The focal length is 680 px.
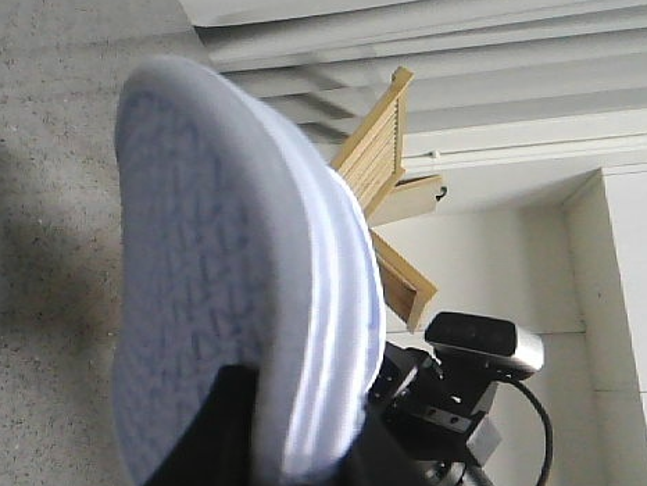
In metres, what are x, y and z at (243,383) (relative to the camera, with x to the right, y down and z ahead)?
(-0.012, 0.022, 0.105)

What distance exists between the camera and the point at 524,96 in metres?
1.189

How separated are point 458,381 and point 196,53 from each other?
0.605 meters

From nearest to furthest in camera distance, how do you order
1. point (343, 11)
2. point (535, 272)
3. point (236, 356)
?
point (236, 356)
point (343, 11)
point (535, 272)

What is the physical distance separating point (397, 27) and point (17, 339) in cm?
70.3

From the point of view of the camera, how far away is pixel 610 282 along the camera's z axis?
160.3cm

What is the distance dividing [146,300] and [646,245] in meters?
1.555

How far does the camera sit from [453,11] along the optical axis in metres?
0.904

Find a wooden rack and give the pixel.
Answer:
(390, 160)

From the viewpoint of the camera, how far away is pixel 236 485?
0.082m

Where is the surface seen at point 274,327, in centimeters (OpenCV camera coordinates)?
(-0.7, 1.2, 9.9)

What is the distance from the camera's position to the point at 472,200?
1.838m

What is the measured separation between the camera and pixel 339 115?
1235 millimetres

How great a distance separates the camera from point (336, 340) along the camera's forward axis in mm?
96

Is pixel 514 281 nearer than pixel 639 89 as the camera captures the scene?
No

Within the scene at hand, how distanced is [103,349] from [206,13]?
50.5 centimetres

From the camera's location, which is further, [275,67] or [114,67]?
[275,67]

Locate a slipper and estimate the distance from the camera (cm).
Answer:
(204, 245), 13.9 cm

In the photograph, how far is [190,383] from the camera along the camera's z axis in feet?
0.498
